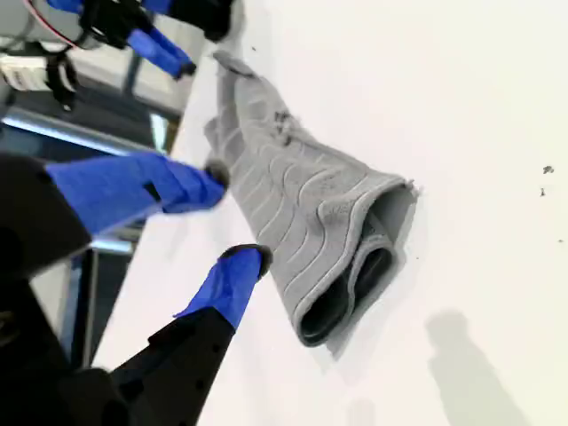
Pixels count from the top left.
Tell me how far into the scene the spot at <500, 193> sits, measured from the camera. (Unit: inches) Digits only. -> 6.8
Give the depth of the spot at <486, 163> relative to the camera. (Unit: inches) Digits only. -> 7.1
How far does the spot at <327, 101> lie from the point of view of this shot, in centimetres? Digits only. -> 31.4
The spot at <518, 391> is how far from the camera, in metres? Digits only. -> 0.146
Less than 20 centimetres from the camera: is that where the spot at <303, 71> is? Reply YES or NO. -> NO
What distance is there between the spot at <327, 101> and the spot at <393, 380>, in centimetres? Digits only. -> 20.7
